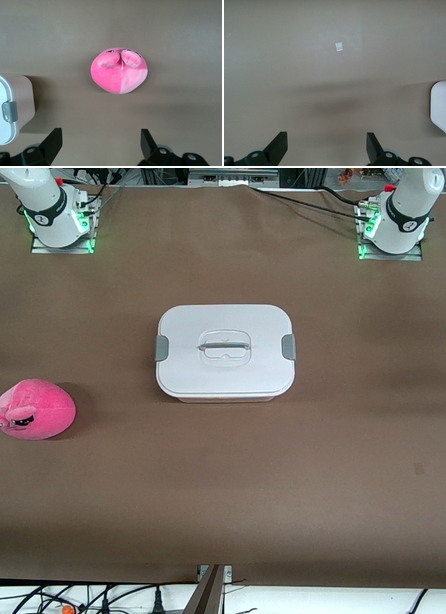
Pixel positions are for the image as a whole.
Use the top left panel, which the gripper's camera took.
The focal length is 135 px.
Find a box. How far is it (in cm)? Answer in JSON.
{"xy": [14, 111], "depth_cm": 41.4}
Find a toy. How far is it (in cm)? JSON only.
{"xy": [120, 70], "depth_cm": 37.7}
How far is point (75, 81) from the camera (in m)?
0.537
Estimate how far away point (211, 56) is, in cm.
48.8
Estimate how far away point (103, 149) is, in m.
0.587
